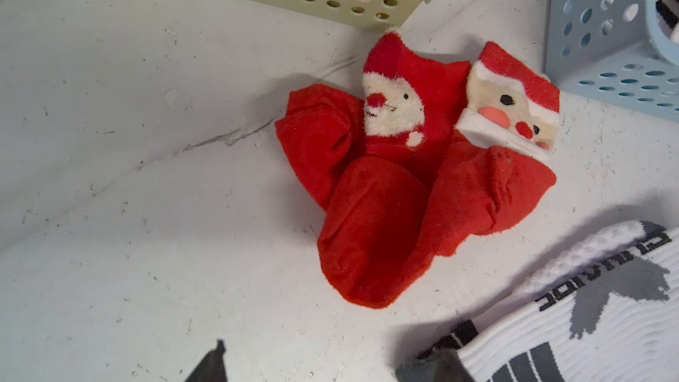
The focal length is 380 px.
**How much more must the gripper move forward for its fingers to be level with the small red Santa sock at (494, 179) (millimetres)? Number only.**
97

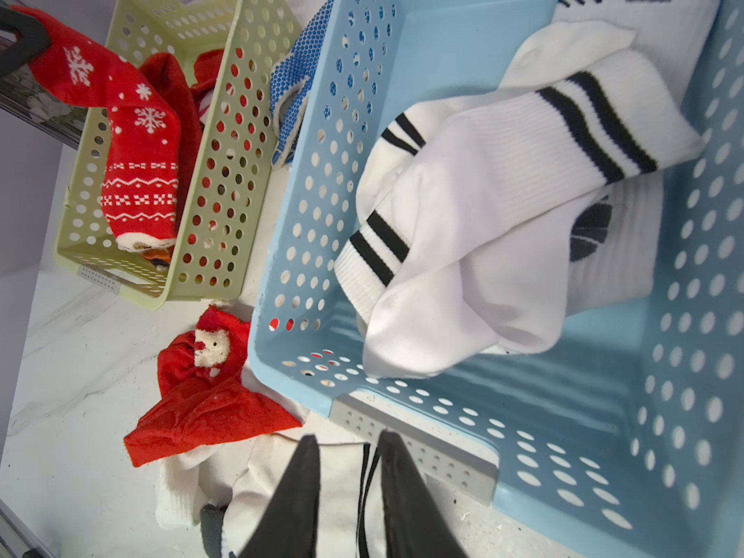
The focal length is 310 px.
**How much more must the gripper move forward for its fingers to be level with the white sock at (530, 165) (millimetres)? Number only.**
109

